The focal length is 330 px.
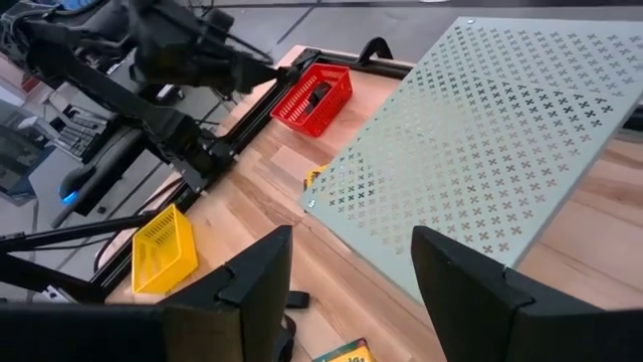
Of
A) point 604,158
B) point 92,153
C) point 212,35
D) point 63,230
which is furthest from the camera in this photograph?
point 92,153

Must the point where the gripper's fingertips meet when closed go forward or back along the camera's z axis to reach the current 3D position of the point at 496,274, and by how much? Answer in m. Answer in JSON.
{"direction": "back", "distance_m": 0.038}

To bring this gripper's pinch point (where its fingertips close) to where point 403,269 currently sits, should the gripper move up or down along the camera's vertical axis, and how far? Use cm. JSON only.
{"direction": "down", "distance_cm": 5.3}

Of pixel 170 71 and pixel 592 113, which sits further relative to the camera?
pixel 170 71

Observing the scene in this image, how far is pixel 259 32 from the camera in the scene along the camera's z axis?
3.684 meters

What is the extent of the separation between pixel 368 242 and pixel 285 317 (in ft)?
0.712

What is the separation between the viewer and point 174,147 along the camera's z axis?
2.132ft

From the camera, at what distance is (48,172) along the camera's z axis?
1186 millimetres

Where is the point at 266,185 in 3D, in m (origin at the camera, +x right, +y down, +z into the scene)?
(-0.109, 0.005, 0.644)

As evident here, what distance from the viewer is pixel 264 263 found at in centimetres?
7.5

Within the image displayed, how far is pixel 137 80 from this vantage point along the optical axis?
1.546 feet

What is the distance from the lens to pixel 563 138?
265 mm

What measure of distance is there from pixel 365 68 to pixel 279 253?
0.658 meters

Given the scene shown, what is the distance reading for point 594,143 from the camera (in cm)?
25.1

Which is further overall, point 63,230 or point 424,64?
point 63,230

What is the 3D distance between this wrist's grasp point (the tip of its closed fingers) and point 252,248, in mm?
38

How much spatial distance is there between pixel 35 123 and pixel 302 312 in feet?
11.857

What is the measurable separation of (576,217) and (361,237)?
0.242 metres

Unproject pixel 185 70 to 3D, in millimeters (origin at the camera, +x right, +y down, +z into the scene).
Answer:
(-186, -153, 443)

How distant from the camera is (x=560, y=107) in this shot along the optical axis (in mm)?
282

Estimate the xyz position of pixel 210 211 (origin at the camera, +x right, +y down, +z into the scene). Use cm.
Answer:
(-23.5, 6.0, 68.7)

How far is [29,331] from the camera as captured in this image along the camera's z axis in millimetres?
36

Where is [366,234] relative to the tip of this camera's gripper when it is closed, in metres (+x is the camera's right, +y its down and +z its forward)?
(0.031, 0.030, 0.198)

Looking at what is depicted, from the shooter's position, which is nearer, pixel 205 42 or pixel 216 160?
pixel 205 42

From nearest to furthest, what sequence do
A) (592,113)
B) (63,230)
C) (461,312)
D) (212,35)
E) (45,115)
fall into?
(461,312) < (592,113) < (212,35) < (63,230) < (45,115)

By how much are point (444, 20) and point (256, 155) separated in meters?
1.995

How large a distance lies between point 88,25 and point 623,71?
23.22 inches
